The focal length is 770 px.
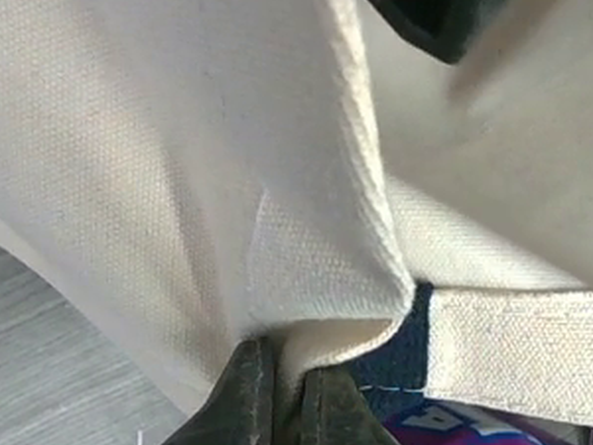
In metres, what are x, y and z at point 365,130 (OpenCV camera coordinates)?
(0.010, -0.013, 0.110)

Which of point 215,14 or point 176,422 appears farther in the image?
point 176,422

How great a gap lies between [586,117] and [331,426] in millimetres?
134

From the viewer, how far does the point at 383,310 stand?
12.7 centimetres

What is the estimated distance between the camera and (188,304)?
152 mm

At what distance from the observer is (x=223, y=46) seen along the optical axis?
4.62 inches

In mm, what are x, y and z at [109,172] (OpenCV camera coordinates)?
(-36, -10, 150)

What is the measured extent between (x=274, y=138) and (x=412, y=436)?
0.420 feet

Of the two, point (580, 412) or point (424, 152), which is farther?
point (424, 152)

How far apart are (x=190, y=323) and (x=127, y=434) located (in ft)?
0.450

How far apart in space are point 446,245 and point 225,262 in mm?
41

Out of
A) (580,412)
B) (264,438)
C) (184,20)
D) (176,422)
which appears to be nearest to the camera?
(264,438)

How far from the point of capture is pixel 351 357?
0.414 feet

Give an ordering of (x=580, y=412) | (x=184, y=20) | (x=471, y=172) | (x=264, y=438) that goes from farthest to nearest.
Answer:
(x=471, y=172)
(x=580, y=412)
(x=184, y=20)
(x=264, y=438)

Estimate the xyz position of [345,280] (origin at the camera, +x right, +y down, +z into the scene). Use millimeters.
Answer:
(8, 10, 127)

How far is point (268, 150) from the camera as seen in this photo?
0.401ft

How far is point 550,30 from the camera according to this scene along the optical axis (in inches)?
8.50

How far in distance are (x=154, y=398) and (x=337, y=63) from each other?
7.85 inches

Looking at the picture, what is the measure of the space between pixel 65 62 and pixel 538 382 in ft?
0.351

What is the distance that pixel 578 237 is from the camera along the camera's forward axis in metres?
0.177

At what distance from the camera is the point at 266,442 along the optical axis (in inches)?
3.79

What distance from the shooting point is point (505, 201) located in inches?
7.41

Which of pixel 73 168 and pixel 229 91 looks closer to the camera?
pixel 229 91
